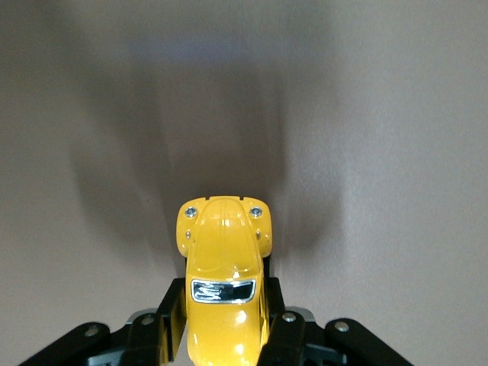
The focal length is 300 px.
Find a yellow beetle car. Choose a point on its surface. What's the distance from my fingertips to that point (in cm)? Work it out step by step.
Where the fingertips would meet: pixel (226, 291), depth ≈ 16.4 cm
Yellow beetle car: pixel (224, 240), depth ≈ 13.3 cm
Forward = object depth - fingertip depth = 13.3 - 16.4 = -3.1 cm
Right of the fingertips ≈ 0.1 cm
Down from the fingertips ≈ -3.4 cm
Straight-line distance = √(forward² + right² + down²) = √((-3.1)² + 0.1² + (-3.4)²) = 4.6 cm
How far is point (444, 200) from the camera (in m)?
0.15
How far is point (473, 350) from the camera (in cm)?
16.5
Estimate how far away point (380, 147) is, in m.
0.14
